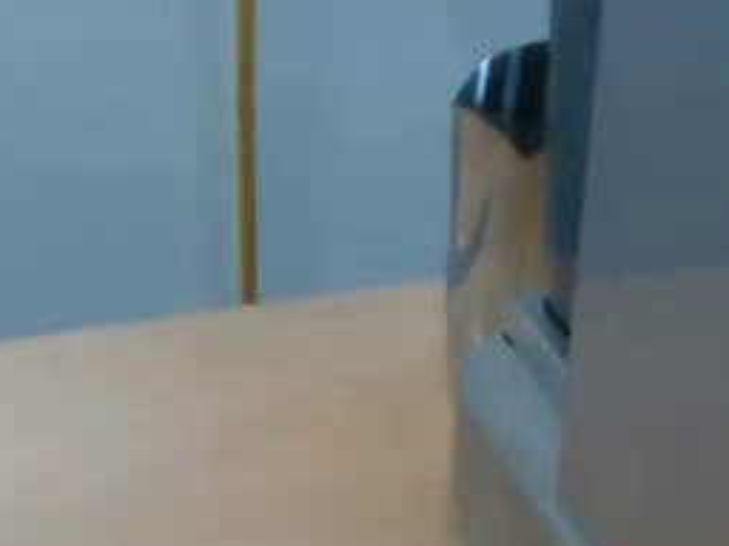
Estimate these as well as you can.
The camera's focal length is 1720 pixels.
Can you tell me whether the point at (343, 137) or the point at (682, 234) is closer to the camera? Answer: The point at (682, 234)
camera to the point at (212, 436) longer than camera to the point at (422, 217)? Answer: No
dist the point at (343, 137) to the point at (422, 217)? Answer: About 7.8 cm
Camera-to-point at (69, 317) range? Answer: About 106.3 cm
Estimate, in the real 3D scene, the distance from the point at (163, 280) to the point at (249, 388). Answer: About 58.0 cm
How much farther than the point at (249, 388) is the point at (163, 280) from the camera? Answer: About 57.2 cm
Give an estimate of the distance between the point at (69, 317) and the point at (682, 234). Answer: About 80.8 cm
